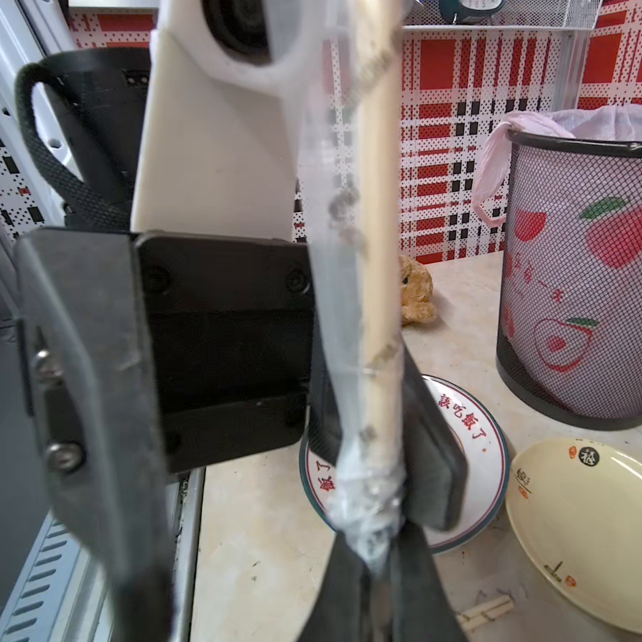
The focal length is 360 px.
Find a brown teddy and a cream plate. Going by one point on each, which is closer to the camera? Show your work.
Brown teddy: pixel (416, 279), depth ≈ 54.2 cm
Cream plate: pixel (612, 536), depth ≈ 30.0 cm
Compare the depths: 30.0 < 54.2
Answer: cream plate
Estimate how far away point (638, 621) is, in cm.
24.4
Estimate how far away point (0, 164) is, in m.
0.52
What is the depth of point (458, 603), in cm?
26.4
